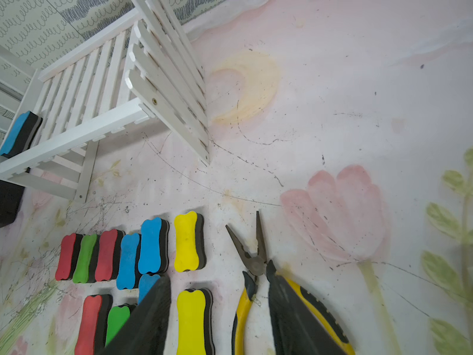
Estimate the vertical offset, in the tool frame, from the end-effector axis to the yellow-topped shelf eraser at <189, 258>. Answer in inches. down by 4.5in
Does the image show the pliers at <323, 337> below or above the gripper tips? below
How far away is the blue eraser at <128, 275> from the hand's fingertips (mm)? 244mm
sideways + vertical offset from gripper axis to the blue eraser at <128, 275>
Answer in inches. left by 5.1in, down by 6.3in
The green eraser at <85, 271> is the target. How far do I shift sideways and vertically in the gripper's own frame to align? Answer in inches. left by 8.4in, down by 7.3in
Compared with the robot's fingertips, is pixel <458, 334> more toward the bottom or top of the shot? bottom
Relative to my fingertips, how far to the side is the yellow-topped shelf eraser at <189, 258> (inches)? left by 1.4in
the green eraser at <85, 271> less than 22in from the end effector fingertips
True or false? true
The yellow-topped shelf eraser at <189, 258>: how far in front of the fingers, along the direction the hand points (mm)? 119mm
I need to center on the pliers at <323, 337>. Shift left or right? right
